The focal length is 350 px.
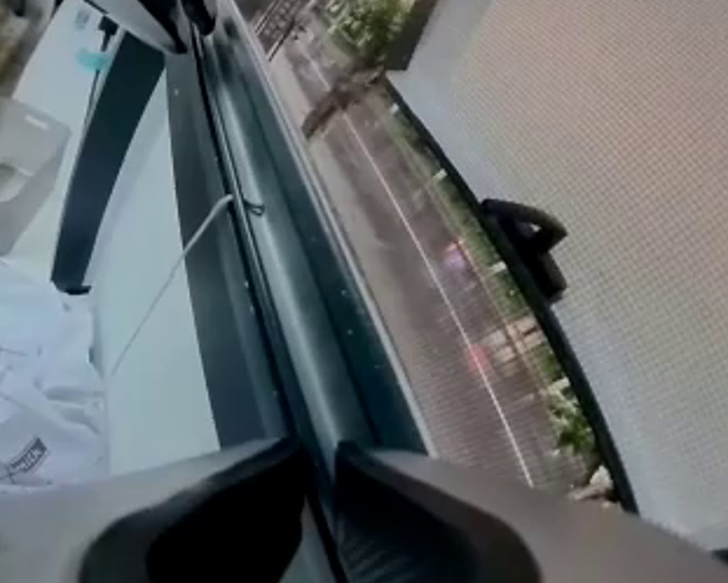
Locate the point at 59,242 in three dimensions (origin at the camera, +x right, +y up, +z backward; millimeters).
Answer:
(-678, 103, -618)

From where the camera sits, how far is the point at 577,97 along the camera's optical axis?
34.1 cm

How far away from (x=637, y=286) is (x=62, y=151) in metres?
1.236

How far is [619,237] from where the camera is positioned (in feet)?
1.096

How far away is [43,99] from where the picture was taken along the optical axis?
0.997m

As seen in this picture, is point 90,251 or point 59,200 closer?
point 90,251

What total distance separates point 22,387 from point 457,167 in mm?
843

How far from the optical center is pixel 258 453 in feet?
0.315

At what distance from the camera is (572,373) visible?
0.376m

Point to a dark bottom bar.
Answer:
(246, 209)

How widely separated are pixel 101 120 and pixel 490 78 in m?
0.605

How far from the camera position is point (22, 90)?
939 millimetres

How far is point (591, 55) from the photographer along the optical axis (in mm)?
314

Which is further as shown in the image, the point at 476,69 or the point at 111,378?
the point at 111,378

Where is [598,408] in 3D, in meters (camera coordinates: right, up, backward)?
(0.259, -0.130, -0.354)

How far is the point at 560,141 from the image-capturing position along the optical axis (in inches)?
14.53

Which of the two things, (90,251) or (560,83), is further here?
(90,251)

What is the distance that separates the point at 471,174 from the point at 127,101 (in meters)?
0.540
